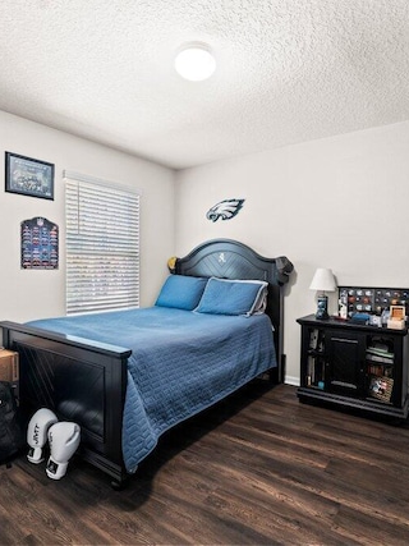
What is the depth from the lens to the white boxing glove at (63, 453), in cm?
183.1
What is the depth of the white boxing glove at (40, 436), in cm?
198.0
